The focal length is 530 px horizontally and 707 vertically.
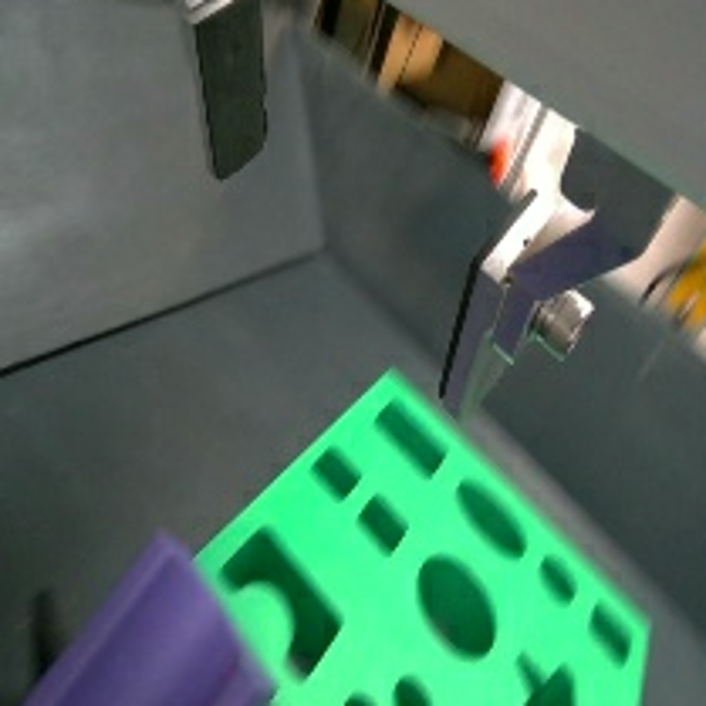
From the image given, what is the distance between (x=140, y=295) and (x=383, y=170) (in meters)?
0.278

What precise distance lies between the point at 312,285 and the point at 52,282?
26.4cm

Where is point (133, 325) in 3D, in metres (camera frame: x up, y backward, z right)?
(0.017, -0.427, -0.183)

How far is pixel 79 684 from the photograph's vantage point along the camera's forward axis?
177 mm

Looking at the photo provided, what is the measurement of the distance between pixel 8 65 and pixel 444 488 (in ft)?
1.283

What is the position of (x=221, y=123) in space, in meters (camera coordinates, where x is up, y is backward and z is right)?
(0.050, -0.149, -0.038)

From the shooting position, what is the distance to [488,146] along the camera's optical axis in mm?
560

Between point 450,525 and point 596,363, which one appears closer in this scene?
point 450,525

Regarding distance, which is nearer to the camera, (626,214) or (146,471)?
(626,214)

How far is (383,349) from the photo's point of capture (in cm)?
54.7

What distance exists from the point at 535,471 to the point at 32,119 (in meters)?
0.490

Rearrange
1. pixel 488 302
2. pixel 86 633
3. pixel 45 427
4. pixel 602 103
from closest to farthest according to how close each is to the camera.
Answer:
pixel 602 103
pixel 488 302
pixel 86 633
pixel 45 427

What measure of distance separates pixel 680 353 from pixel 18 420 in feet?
1.689

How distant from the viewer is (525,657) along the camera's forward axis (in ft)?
1.059

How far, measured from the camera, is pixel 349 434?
0.378 meters

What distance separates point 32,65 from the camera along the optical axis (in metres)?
0.377

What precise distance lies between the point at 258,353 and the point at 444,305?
20.1cm

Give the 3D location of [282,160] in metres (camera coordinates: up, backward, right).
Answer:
(0.159, -0.575, -0.078)

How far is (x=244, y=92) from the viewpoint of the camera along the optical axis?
0.151 m

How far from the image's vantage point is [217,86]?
144 mm

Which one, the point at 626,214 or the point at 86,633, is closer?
the point at 626,214

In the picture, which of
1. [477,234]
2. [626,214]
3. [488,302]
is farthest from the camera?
[477,234]

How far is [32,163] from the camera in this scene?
0.370m
